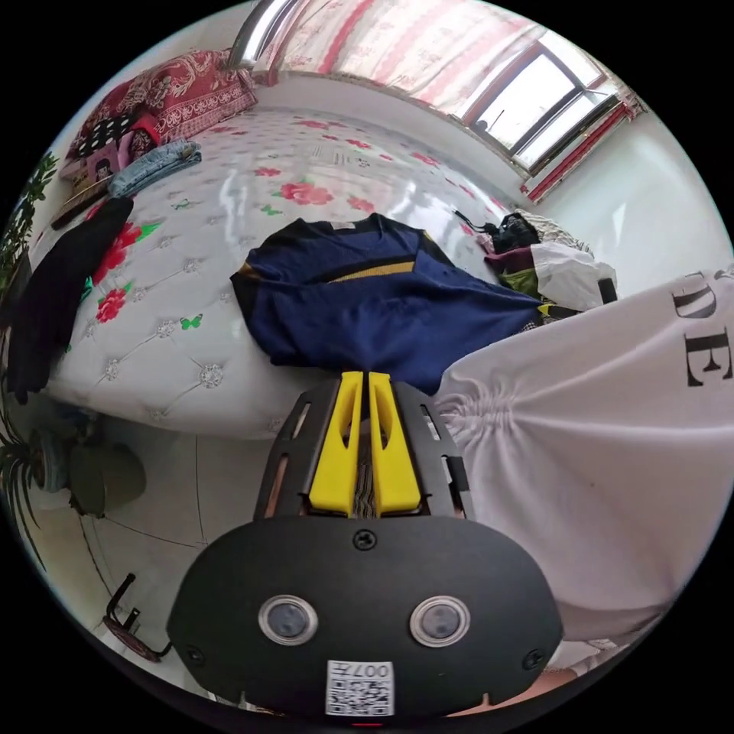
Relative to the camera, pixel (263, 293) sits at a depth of 32.5 cm.
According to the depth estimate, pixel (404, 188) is 72.8 cm from the camera.
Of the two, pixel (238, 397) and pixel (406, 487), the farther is pixel (238, 397).
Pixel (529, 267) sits 62.6 cm from the camera.
